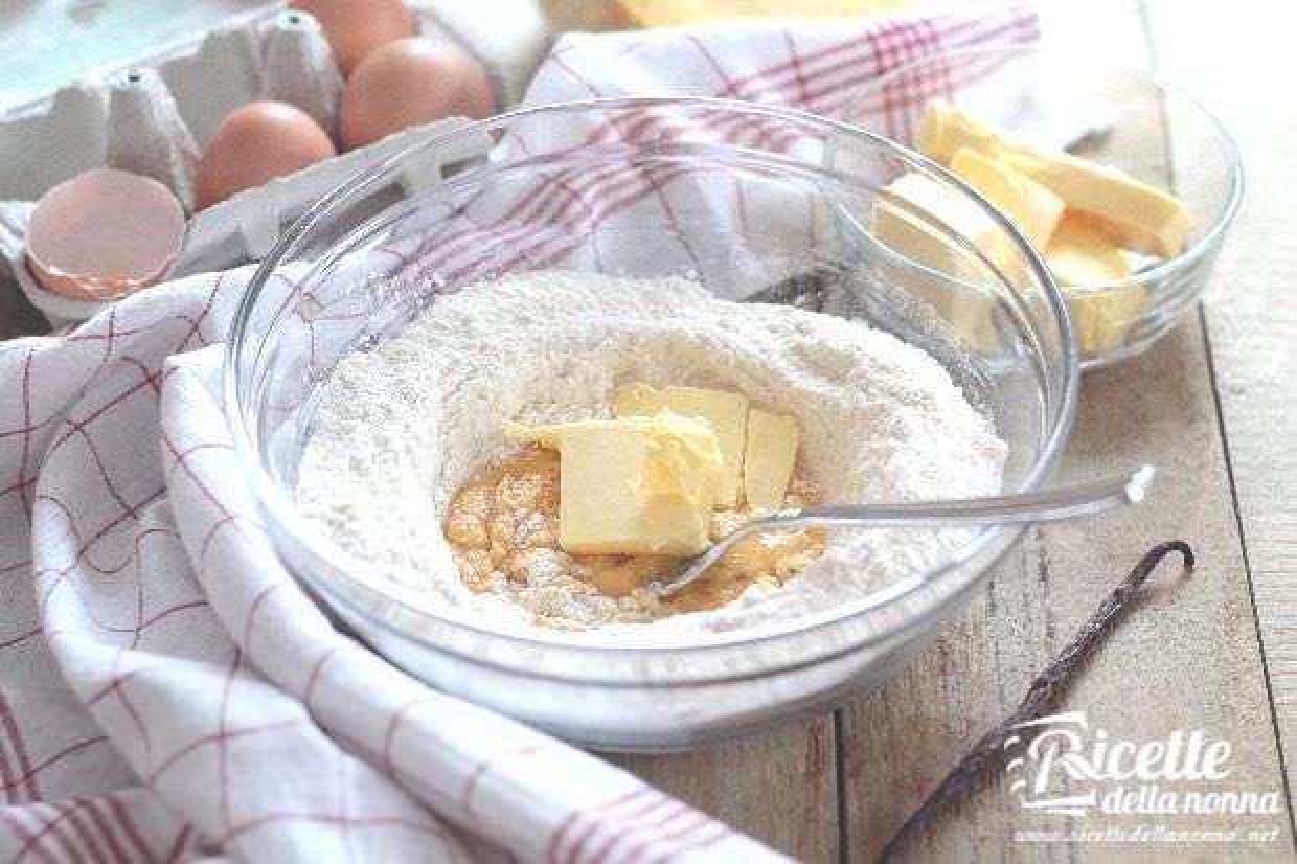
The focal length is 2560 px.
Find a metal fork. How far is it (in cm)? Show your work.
Location: (929, 515)
Endpoints: (649, 586), (1151, 482)
Span in pixels = √((1151 - 649)² + (586 - 482)²) = 513 px
Real span ≈ 13.6 cm
Distance = focal length · real span / span in pixels = 2560 · 13.6 / 513 = 67.9 cm
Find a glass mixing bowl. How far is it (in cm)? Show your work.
Location: (632, 224)
Endpoints: (231, 350), (1072, 400)
Span in pixels = √((1072 - 231)² + (400 - 350)²) = 842 px
Real span ≈ 26.7 cm
Distance = focal length · real span / span in pixels = 2560 · 26.7 / 842 = 81.2 cm
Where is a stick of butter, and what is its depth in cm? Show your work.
Location: (1065, 180)
Endpoints: (923, 116), (1187, 235)
Span in pixels = √((1187 - 923)² + (235 - 116)²) = 290 px
Real span ≈ 9.8 cm
Distance = focal length · real span / span in pixels = 2560 · 9.8 / 290 = 86.5 cm
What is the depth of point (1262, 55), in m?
0.981
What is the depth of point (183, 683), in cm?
68.7
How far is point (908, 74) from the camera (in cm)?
92.3
